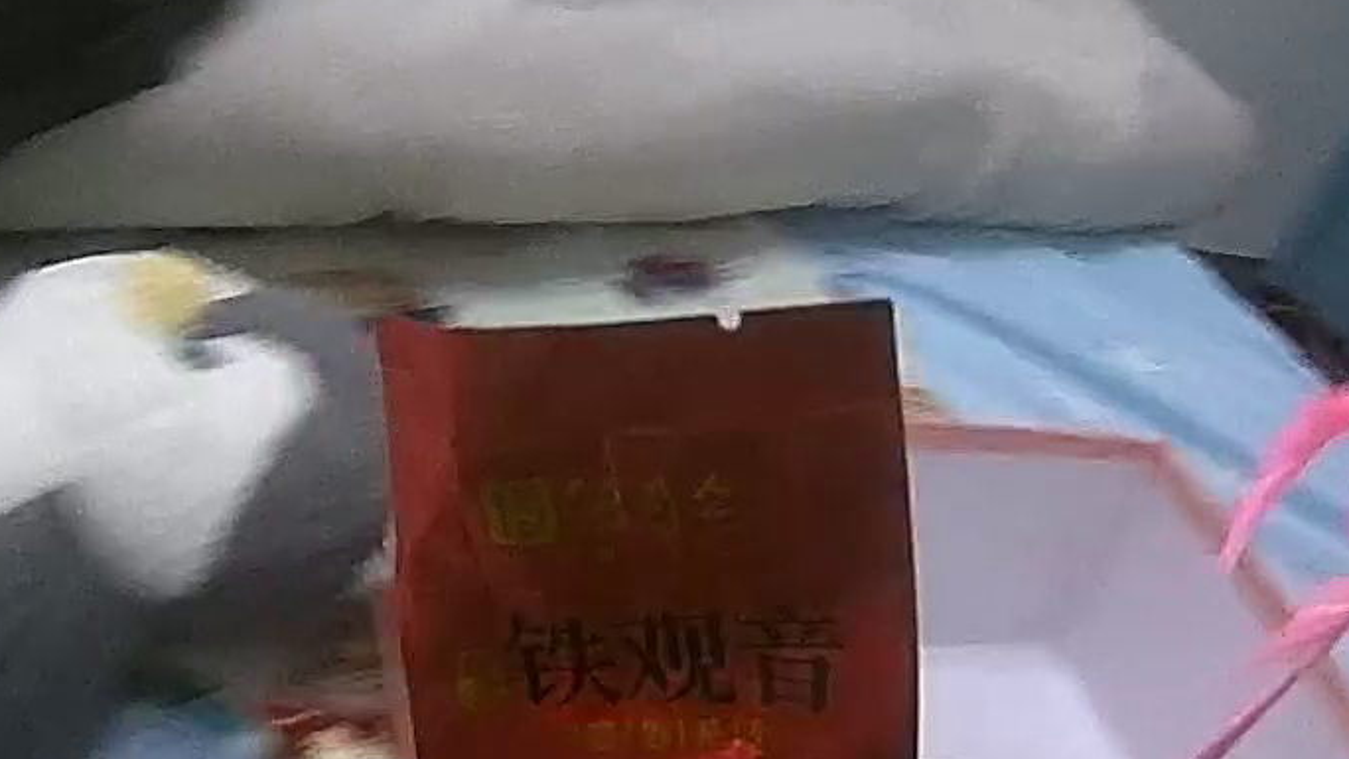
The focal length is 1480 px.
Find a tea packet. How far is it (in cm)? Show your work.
Location: (649, 718)
Edges: (409, 752), (915, 737)
Span in pixels = √((915 - 409)² + (752 - 737)²) = 506 px
Physical span ≈ 5.1 cm
Distance = focal length · physical span / span in pixels = 1480 · 5.1 / 506 = 14.9 cm
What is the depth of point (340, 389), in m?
0.485
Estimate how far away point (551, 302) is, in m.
0.740
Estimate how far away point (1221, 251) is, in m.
2.400
